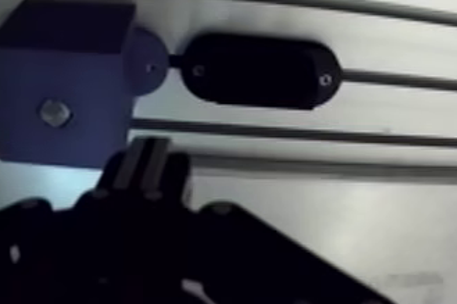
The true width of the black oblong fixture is 0.042m.
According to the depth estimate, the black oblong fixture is 0.328m from the camera.
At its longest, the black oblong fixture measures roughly 0.104m.
